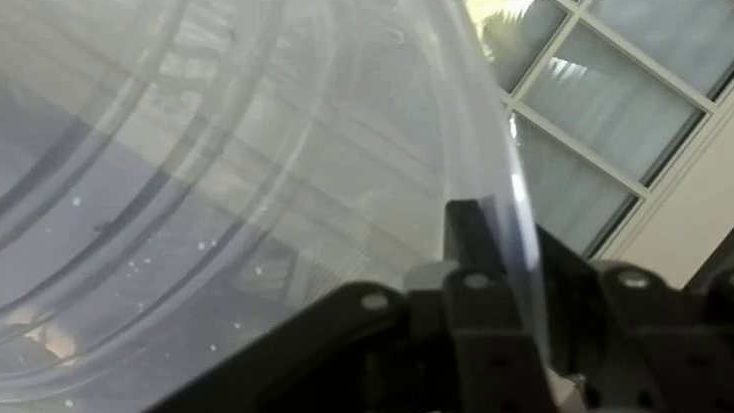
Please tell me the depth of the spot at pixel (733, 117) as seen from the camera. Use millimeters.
1278 mm.
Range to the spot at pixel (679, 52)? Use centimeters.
125.9 cm.
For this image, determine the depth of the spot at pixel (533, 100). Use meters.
1.279 m.
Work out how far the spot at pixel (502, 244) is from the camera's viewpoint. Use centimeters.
15.3 cm.
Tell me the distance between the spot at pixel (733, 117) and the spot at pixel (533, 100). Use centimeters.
34.8 cm.
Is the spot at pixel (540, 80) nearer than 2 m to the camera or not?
Yes.
